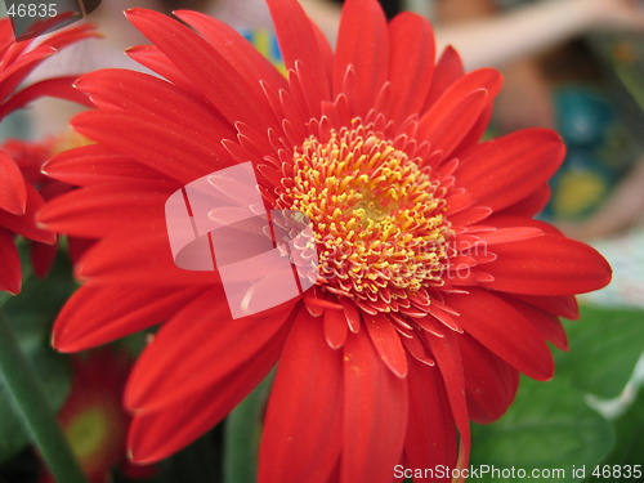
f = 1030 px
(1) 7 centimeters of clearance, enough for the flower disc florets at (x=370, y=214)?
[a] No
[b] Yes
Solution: [b]
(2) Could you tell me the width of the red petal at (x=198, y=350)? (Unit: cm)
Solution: 1.1 centimeters
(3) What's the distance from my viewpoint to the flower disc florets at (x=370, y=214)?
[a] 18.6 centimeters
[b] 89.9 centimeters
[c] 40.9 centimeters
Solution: [a]
